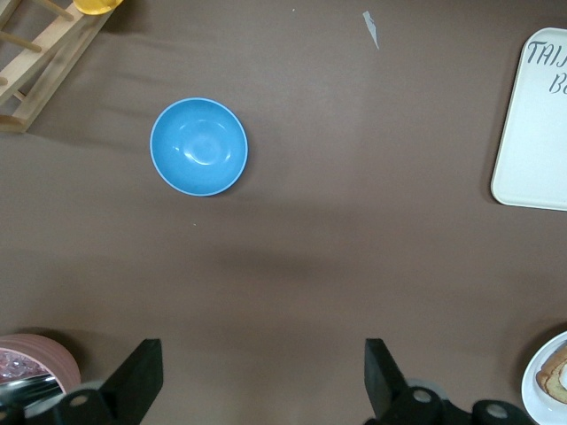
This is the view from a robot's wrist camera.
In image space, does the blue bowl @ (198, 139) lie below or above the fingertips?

above

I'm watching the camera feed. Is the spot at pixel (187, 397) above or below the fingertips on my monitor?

below

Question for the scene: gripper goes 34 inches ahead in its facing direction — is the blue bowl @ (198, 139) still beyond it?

no

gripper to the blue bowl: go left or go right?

left

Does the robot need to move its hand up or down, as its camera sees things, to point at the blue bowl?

up

